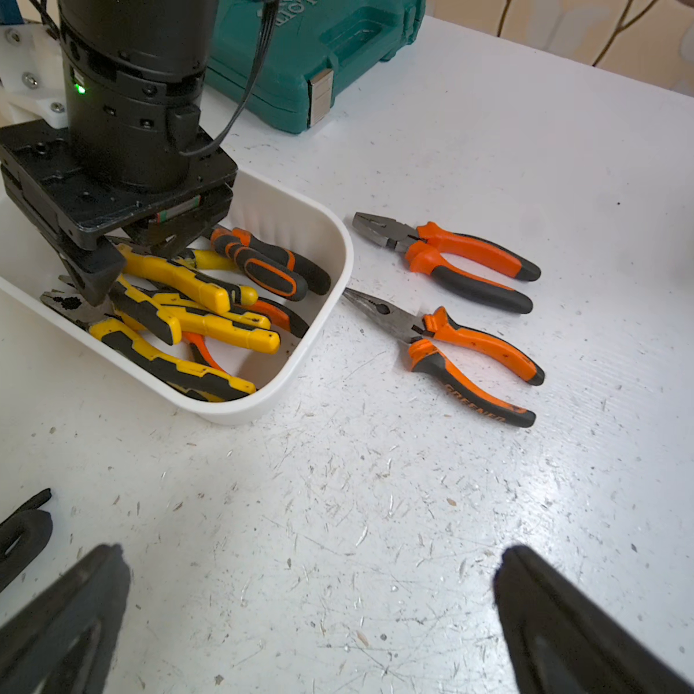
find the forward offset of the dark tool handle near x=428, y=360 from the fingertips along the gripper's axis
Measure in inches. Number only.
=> 7
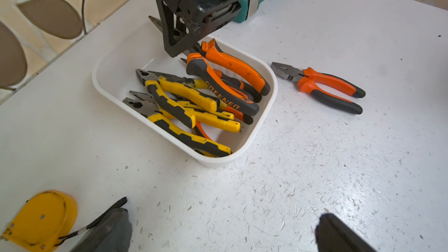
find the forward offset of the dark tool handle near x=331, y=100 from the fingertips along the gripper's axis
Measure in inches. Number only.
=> 9
